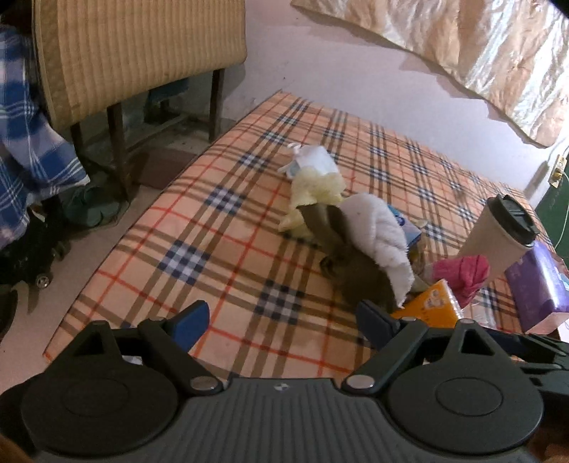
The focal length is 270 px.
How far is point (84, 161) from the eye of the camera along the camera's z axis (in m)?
0.823

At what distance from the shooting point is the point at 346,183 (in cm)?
39.3

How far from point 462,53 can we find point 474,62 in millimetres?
54

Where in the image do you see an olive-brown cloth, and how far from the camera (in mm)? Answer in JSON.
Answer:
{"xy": [356, 270], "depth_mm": 232}

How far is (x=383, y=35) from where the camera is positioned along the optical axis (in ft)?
2.301

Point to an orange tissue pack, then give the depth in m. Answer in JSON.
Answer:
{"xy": [433, 299], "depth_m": 0.195}

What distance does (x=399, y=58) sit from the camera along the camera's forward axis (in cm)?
77.8

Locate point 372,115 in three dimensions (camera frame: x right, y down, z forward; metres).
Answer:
(0.372, -0.539, 0.985)

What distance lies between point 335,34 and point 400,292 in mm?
1042

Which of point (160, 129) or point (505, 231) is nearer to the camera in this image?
point (505, 231)

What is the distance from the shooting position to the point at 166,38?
1.662 feet

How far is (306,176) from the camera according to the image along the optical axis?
295mm

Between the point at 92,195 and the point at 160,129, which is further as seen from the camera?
the point at 160,129

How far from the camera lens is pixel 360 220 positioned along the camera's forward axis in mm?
229

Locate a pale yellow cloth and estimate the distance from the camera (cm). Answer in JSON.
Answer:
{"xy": [316, 192], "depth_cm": 29.8}

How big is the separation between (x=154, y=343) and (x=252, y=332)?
14.5 cm

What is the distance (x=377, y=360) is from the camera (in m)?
0.069

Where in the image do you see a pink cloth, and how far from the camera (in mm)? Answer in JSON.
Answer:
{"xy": [462, 274], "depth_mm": 228}

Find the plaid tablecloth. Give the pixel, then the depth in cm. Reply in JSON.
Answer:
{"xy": [228, 228], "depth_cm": 28.2}

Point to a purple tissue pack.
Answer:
(536, 285)

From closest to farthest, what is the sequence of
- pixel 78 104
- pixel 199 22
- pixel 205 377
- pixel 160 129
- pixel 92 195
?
pixel 205 377 → pixel 78 104 → pixel 199 22 → pixel 92 195 → pixel 160 129

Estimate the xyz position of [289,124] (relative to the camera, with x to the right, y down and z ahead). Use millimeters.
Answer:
(11, -235, 491)

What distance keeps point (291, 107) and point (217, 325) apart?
52.0 cm
